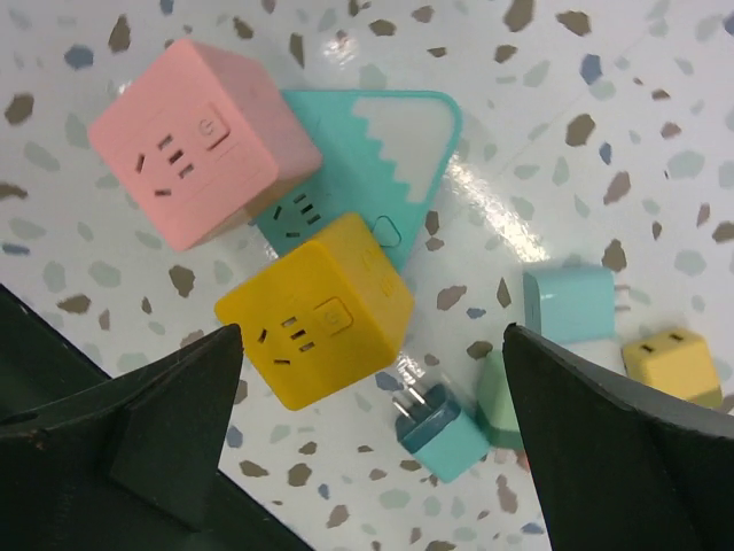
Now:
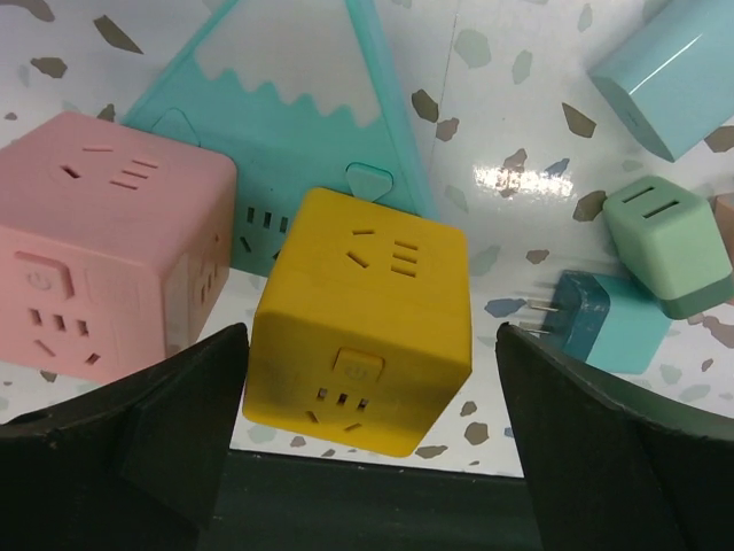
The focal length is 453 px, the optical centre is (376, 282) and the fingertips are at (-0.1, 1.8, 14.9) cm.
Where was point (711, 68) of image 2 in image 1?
[582, 310]
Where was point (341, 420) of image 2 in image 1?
[279, 351]
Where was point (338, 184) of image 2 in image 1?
[370, 221]
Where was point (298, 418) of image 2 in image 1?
[253, 330]
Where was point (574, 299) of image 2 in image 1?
[439, 399]
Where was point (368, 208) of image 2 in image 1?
[377, 245]
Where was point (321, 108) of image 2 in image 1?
[396, 175]
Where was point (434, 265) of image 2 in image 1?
[396, 303]
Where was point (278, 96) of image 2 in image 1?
[378, 151]
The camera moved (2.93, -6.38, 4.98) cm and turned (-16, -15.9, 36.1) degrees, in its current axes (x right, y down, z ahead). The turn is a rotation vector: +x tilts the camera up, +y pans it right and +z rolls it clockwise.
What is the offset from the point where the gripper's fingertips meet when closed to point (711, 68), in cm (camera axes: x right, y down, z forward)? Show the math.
Same point in image 1: (582, 310)
Lens distortion: small
With the camera's turn undone = (582, 310) rotated by (16, 15.9, -36.1) degrees = (699, -27)
Parallax in y = -27 - 68 = -95 px
Pixels from centre = -27 - 282 = -309 px
Depth = (focal length · move down - pixels from centre · move ahead) / parallax = (453 · (-6.38) - (-309) · 4.98) / (-95) = (-2890.14 - (-1538.82)) / (-95) = -1351.32 / (-95) = 14.2 cm
Right of the camera ≈ 10.7 cm
Down from the camera ≈ -6.8 cm
Offset = (right, down, depth) - fingertips = (10.7, -6.8, 14.2) - (-0.1, 1.8, 14.9) = (10.8, -8.6, -0.7) cm
Would closing now pinch that exact spot? no
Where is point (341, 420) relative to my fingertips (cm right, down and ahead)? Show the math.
Same point in image 1: (279, 351)
Lens distortion: small
With the camera's turn undone = (279, 351) rotated by (16, 15.9, -36.1) degrees = (418, 236)
Parallax in y = 236 - 420 = -184 px
Pixels from centre = 236 - 282 = -46 px
Depth = (focal length · move down - pixels from centre · move ahead) / parallax = (453 · (-6.38) - (-46) · 4.98) / (-184) = (-2890.14 - (-229.08)) / (-184) = -2661.06 / (-184) = 14.5 cm
Right of the camera = (x - centre x) · depth / focal length = (341 - 376) · 14.5 / 453 = -1.1 cm
Down from the camera = (y - centre y) · depth / focal length = (420 - 282) · 14.5 / 453 = 4.4 cm
Offset = (right, down, depth) - fingertips = (-1.1, 4.4, 14.5) - (-0.1, 1.8, 14.9) = (-1.0, 2.6, -0.4) cm
Would closing now pinch that exact spot? maybe
